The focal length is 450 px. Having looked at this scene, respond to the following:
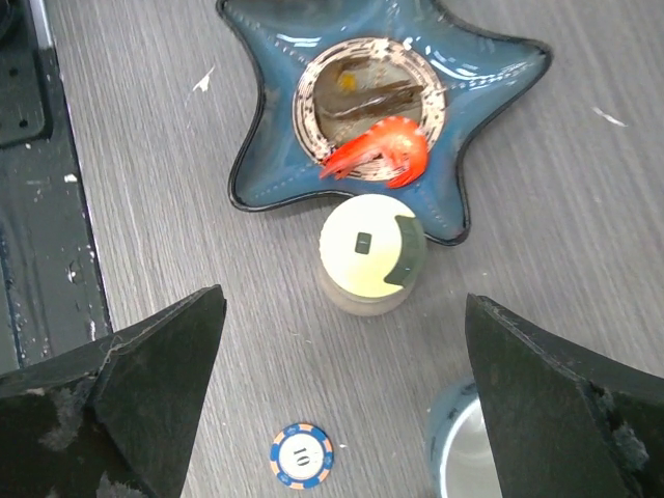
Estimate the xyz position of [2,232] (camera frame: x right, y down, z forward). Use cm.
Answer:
(-22.6, -1.1, 31.6)

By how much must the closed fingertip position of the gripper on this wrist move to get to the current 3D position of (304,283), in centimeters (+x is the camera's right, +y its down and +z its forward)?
(-2.2, 0.6, 15.4)

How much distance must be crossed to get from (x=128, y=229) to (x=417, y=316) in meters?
0.207

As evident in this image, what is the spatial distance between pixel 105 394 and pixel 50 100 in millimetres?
327

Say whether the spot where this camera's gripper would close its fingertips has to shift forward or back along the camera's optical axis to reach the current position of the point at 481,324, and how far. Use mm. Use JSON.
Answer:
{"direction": "back", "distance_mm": 22}

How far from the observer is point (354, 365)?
0.295m

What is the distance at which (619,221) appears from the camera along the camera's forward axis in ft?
0.984

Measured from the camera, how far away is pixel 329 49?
1.036ft

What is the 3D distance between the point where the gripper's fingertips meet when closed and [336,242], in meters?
0.053

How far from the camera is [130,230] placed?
0.315m

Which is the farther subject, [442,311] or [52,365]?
[442,311]

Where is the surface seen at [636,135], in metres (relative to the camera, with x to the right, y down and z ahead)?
(0.217, -0.081, 0.308)

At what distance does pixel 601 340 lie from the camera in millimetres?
289

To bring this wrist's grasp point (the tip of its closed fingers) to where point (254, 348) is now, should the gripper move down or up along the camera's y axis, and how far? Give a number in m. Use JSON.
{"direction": "down", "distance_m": 0.048}

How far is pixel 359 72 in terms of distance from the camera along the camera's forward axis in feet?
1.023

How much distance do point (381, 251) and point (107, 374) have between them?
0.133 m

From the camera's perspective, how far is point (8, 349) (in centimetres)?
30.2

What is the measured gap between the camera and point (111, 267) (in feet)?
1.021

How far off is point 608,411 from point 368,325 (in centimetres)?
23.5

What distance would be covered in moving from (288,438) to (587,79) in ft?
1.068

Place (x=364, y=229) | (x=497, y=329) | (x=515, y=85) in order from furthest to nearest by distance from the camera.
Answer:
(x=515, y=85), (x=364, y=229), (x=497, y=329)

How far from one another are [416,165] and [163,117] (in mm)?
183

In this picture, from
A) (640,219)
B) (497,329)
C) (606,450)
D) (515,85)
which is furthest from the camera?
(640,219)

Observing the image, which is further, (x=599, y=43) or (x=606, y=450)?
(x=599, y=43)

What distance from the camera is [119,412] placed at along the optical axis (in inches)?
3.37

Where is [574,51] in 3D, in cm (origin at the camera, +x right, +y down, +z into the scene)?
(17.8, -14.5, 31.9)

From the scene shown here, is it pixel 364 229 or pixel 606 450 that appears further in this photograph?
pixel 364 229
